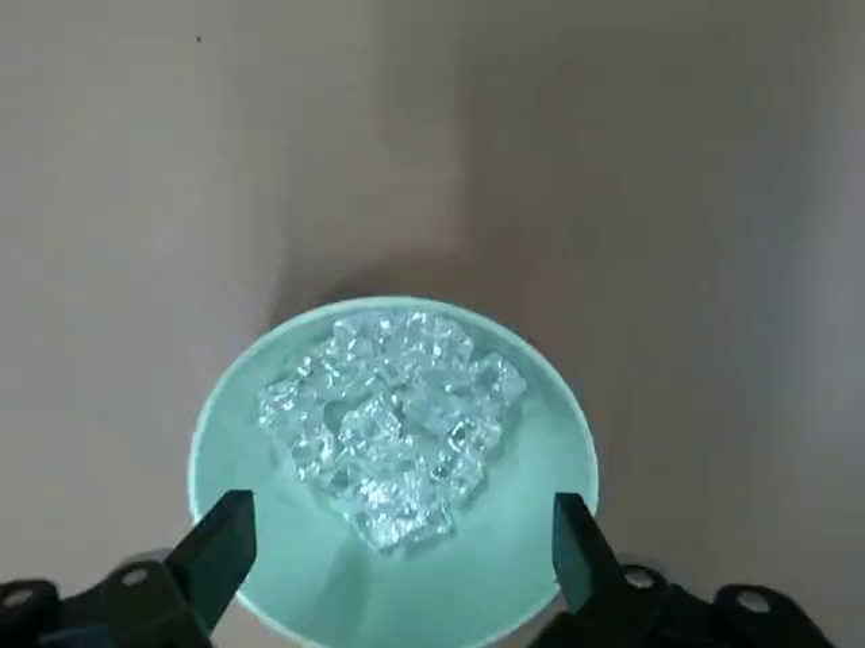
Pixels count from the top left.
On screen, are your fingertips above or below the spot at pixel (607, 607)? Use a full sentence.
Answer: In the image, the fingertips are above the spot at pixel (607, 607).
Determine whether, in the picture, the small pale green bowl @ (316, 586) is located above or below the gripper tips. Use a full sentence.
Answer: In the picture, the small pale green bowl @ (316, 586) is below the gripper tips.
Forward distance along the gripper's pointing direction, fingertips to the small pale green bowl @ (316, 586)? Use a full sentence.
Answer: Along the tool axis, the small pale green bowl @ (316, 586) sits beyond the tool tip by 4 cm.
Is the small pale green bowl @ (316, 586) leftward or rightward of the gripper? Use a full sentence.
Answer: In the photo, the small pale green bowl @ (316, 586) is found to the left of the gripper.
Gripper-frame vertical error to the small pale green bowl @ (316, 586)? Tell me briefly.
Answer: The gripper should go 5 cm down.
